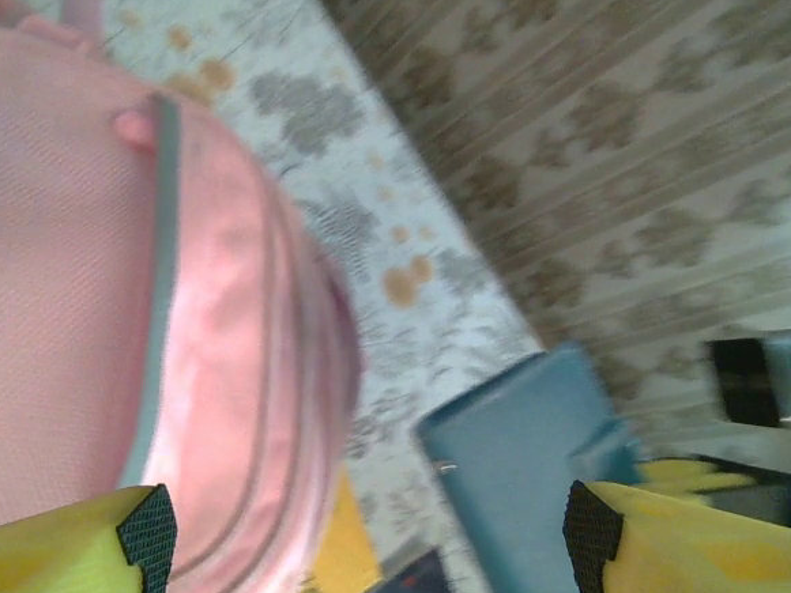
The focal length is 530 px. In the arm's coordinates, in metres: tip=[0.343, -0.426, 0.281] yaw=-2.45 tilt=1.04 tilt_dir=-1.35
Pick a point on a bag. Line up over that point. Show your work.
Bag: pixel (57, 287)
Spot straight below the gripper: (74, 541)
Error right in the picture ≈ -0.047 m
Error up in the picture ≈ 0.083 m
Picture right, in the arm's axes = (cos(yaw), sin(yaw)) = (cos(-2.45), sin(-2.45)) = (-0.770, -0.638)
Picture up, in the arm's axes = (-sin(yaw), cos(yaw)) = (0.638, -0.770)
Move = error right * picture right + error up * picture up = -0.047 * (-0.770, -0.638) + 0.083 * (0.638, -0.770) = (0.089, -0.034) m
Goal = tip + move = (0.343, -0.426) + (0.089, -0.034) = (0.432, -0.460) m
Length of the move = sqrt(0.089^2 + (-0.034)^2) = 0.095 m
Lined up before the move (within 0.02 m)? 0.095 >= 0.02, so no
